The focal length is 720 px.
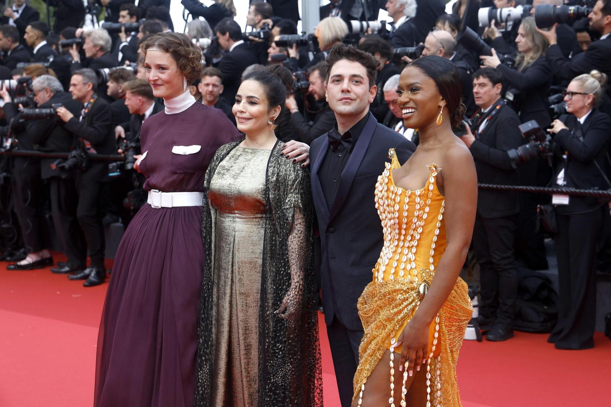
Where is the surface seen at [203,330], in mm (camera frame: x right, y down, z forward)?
(-434, 544, 3090)

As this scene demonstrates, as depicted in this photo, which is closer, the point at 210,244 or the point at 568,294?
the point at 210,244

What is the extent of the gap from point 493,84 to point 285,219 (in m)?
2.65

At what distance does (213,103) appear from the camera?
240 inches

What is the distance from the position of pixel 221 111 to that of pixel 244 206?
2.04 feet

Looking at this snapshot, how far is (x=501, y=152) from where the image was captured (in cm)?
487

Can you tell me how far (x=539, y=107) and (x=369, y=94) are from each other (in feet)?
9.56

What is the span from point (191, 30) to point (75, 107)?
152cm

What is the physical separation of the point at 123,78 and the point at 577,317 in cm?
467

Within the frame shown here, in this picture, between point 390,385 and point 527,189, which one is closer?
point 390,385

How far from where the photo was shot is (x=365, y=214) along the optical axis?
2.71 meters

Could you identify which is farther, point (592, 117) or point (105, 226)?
point (105, 226)

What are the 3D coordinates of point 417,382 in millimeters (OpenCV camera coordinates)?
(347, 558, 2252)

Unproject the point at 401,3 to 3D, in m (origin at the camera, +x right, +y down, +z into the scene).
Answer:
(0.89, -1.84, 6.66)

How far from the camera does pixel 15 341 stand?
195 inches

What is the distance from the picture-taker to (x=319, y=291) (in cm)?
611

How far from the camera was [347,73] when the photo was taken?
2.80m

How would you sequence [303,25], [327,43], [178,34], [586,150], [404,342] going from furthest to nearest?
[303,25] → [327,43] → [586,150] → [178,34] → [404,342]

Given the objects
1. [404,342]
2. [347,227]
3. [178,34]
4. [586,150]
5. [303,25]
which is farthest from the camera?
[303,25]

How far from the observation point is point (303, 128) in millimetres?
5363

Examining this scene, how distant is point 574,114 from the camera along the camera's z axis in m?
4.83

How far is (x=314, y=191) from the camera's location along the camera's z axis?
2.85 metres

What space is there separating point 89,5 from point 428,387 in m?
8.63
